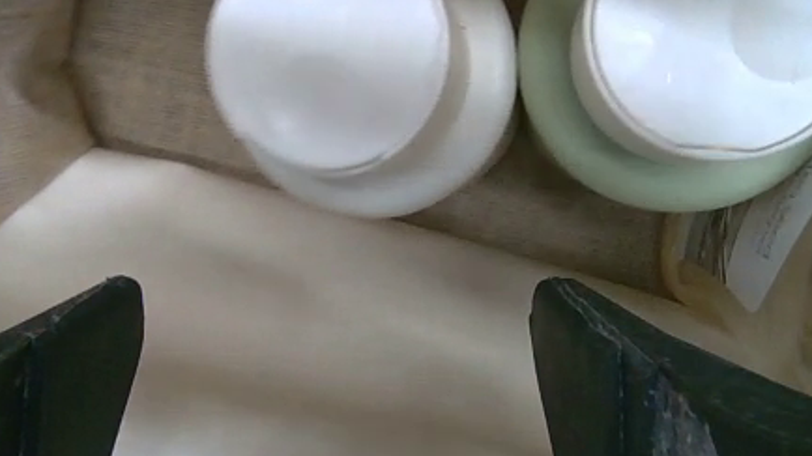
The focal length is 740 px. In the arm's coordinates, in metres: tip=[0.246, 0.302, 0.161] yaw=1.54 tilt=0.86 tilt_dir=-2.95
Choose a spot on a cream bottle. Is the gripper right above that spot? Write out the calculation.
Cream bottle: pixel (333, 53)
Going straight down, the gripper lands at: (433, 236)
Error right in the image ≈ 0.003 m
Error up in the image ≈ 0.046 m
Image right, in the arm's axes = (cos(yaw), sin(yaw)) = (cos(1.54), sin(1.54)) = (0.031, 1.000)
Image up, in the arm's axes = (-sin(yaw), cos(yaw)) = (-1.000, 0.031)
Move = error right × image right + error up × image up = 0.003 × (0.031, 1.000) + 0.046 × (-1.000, 0.031) = (-0.046, 0.004) m
New position = tip + move = (0.246, 0.302) + (-0.046, 0.004) = (0.200, 0.306) m
Length of the move = √((-0.046)² + 0.004²) = 0.046 m
Lined up (within 0.02 m)? 0.046 ≥ 0.02, so no
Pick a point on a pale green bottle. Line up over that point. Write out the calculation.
Pale green bottle: pixel (723, 15)
Going straight down, the gripper lands at: (433, 236)
Error right in the image ≈ 0.069 m
Error up in the image ≈ 0.051 m
Image right, in the arm's axes = (cos(yaw), sin(yaw)) = (cos(1.54), sin(1.54)) = (0.031, 1.000)
Image up, in the arm's axes = (-sin(yaw), cos(yaw)) = (-1.000, 0.031)
Move = error right × image right + error up × image up = 0.069 × (0.031, 1.000) + 0.051 × (-1.000, 0.031) = (-0.049, 0.071) m
New position = tip + move = (0.246, 0.302) + (-0.049, 0.071) = (0.197, 0.373) m
Length of the move = √((-0.049)² + 0.071²) = 0.086 m
Lined up before the move (within 0.02 m)? 0.086 ≥ 0.02, so no
